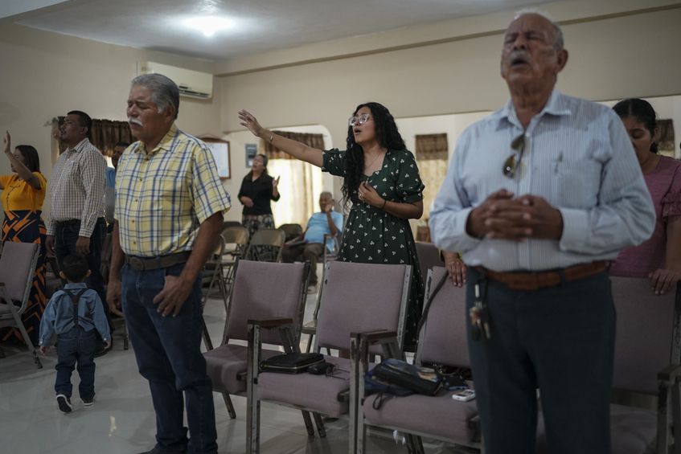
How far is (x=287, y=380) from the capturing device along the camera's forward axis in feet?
8.30

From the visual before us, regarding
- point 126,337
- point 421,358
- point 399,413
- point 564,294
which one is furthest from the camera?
point 126,337

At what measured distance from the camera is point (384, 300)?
2789mm

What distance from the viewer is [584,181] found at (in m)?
1.49

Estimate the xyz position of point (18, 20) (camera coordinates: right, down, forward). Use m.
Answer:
(-3.01, -1.93, 6.18)

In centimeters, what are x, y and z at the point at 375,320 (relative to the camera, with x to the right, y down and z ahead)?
(15, 39, 278)

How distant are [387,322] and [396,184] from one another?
2.23 feet

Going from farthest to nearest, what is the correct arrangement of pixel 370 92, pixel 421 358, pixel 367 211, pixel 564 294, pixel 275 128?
pixel 275 128 → pixel 370 92 → pixel 367 211 → pixel 421 358 → pixel 564 294

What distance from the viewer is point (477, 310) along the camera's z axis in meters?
1.56

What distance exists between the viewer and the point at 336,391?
2.39 m

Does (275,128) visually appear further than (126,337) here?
Yes

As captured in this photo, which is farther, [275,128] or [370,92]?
[275,128]

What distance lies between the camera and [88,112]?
7.50m

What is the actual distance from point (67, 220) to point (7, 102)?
9.29 ft

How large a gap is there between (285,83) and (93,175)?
14.6 ft

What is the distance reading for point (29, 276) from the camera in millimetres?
4454

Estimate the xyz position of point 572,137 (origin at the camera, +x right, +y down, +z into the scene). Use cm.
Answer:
(52, -20, 150)

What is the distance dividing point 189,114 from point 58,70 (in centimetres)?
193

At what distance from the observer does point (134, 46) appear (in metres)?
8.03

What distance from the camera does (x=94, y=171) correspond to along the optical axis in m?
4.61

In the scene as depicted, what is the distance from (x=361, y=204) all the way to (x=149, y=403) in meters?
1.68

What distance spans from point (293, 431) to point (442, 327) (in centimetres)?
104

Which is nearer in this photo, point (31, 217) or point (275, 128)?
point (31, 217)
